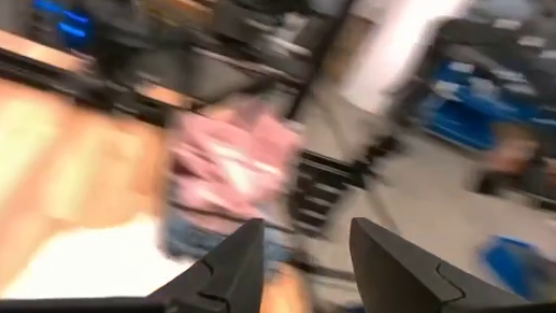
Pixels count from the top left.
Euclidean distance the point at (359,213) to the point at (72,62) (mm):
2163
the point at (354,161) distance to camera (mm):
866
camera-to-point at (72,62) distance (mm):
753
